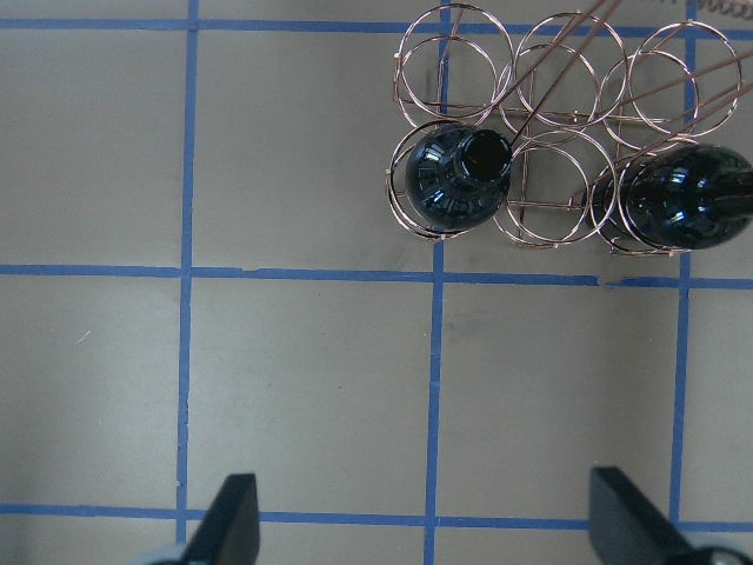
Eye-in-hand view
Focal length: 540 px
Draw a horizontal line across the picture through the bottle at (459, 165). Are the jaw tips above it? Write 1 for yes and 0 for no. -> 0
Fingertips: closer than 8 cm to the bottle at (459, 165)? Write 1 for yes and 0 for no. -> 0
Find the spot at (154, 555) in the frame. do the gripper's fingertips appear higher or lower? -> higher
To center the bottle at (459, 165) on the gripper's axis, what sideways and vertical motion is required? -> 2.8 cm to the right, 10.7 cm up
